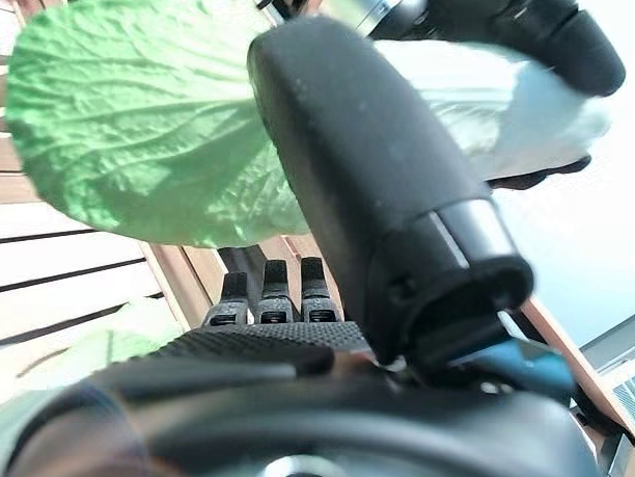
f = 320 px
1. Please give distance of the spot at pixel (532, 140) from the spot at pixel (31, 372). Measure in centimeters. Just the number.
55.1
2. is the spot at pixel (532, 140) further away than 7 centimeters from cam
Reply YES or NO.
YES
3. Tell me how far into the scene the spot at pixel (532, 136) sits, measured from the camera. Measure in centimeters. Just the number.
16.8
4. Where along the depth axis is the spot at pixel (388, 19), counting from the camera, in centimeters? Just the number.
22.1
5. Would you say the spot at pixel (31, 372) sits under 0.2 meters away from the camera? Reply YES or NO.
NO
